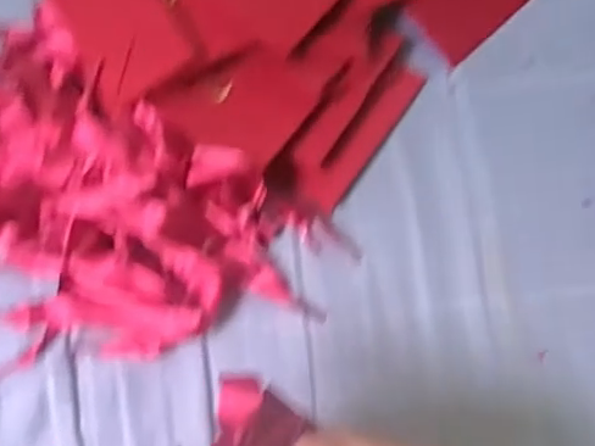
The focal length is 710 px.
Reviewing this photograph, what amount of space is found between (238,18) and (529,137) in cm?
23.5

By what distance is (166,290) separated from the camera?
1.512 ft

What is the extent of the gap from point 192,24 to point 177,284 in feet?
0.590

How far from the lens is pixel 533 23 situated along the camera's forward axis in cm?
57.6

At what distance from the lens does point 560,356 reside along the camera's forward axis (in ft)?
1.607

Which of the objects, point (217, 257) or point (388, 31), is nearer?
point (217, 257)

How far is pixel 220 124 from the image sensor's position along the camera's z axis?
1.537 ft

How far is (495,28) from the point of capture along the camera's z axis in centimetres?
57.1

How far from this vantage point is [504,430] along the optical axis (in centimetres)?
46.2

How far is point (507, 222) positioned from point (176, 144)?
0.796 feet

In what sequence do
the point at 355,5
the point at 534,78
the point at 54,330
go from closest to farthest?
the point at 54,330, the point at 355,5, the point at 534,78

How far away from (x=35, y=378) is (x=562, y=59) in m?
0.455

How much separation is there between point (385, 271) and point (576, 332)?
0.132 meters

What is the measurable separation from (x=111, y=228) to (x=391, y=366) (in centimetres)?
20.5

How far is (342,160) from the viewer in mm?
510

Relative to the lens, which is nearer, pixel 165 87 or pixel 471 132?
pixel 165 87

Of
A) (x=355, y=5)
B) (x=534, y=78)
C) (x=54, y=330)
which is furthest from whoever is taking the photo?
(x=534, y=78)

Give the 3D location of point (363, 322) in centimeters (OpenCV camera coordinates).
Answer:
(4.3, 6.6, 48.3)

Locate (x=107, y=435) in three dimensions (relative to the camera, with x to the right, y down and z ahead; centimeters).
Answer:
(-12.1, 13.5, 44.4)

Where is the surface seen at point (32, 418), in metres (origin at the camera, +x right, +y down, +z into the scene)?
(-0.169, 0.124, 0.440)

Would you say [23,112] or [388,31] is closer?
[23,112]

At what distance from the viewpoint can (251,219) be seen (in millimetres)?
477

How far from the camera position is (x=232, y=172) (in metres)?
0.455
